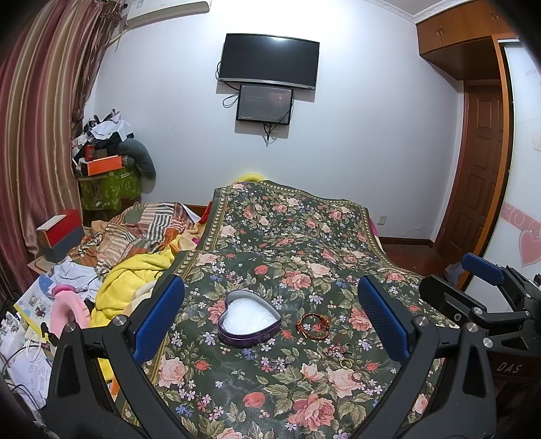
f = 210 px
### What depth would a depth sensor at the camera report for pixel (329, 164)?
Approximately 160 centimeters

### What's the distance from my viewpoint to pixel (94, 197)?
Approximately 114 centimeters

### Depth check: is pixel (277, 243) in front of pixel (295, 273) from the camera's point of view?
No

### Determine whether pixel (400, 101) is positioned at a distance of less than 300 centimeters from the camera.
Yes

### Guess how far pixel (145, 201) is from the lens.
Approximately 165 centimeters

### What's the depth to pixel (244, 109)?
Approximately 134 centimeters

